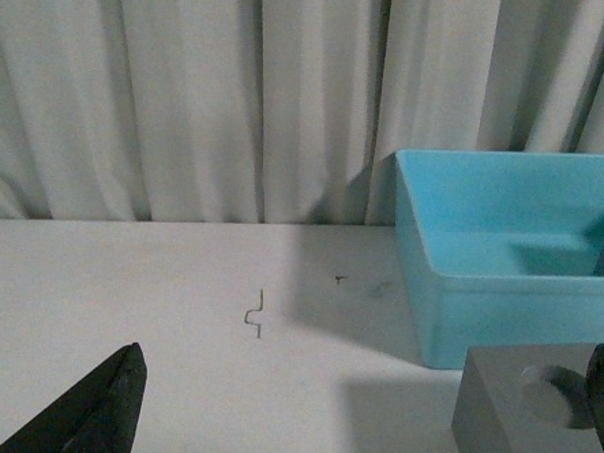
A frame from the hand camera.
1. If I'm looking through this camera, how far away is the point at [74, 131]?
58.7 cm
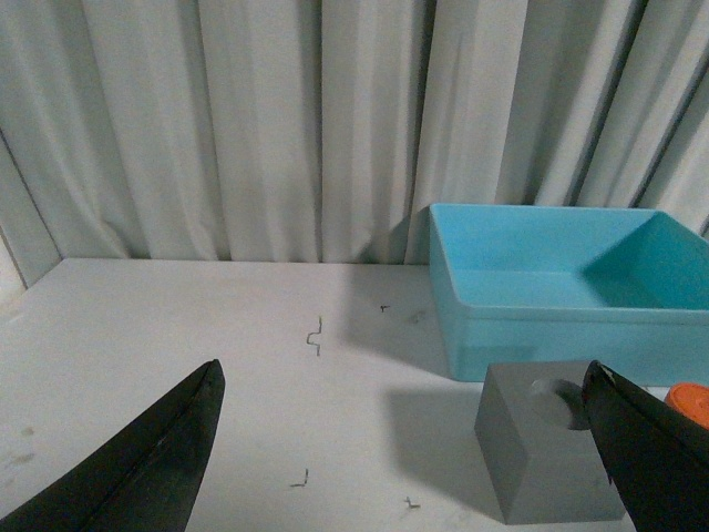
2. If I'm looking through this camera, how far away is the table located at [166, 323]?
53.5 cm
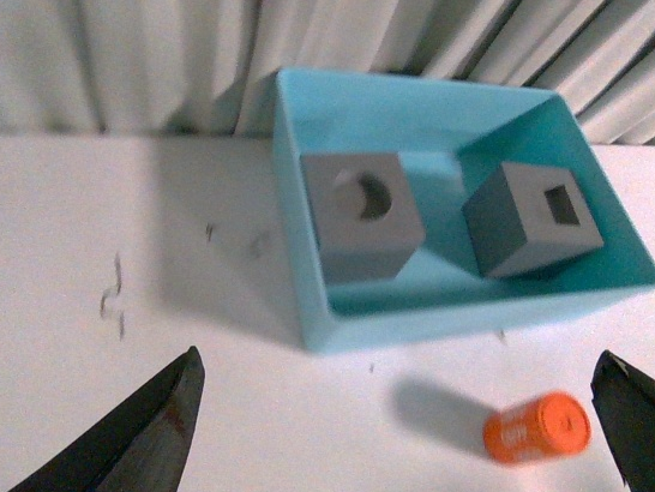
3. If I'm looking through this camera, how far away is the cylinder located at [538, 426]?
34.0 cm
